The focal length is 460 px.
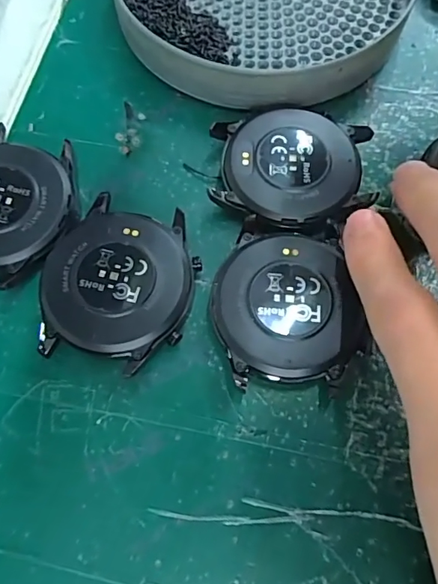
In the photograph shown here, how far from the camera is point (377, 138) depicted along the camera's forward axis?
16.6cm

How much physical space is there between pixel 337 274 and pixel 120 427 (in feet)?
0.252

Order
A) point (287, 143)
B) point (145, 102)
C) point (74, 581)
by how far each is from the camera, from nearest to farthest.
point (74, 581)
point (287, 143)
point (145, 102)

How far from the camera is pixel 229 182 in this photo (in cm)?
15.0

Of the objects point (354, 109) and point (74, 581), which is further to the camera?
point (354, 109)

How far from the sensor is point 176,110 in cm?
17.1

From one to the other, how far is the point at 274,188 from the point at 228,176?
0.053 ft

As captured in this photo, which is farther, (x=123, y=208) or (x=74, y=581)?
(x=123, y=208)

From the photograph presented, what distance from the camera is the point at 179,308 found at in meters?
0.136

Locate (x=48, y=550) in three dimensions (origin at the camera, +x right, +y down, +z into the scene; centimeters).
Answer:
(-4.4, 6.7, 12.1)

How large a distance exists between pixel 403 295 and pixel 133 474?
84 millimetres

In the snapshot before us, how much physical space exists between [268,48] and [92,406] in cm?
13.9

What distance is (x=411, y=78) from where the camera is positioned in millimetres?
175

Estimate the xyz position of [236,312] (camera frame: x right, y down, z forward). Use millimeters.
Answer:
(5, 6, 133)

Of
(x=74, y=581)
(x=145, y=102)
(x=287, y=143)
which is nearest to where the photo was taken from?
(x=74, y=581)

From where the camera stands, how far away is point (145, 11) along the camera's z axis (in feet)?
0.544

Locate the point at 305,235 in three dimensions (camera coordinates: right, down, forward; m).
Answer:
(0.027, -0.017, 0.143)

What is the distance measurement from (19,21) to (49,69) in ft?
0.086

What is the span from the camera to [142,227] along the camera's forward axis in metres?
0.144

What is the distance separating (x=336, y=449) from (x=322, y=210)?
0.233 feet

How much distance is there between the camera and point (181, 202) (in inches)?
6.22

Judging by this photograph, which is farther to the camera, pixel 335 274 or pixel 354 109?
pixel 354 109

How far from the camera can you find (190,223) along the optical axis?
0.155m
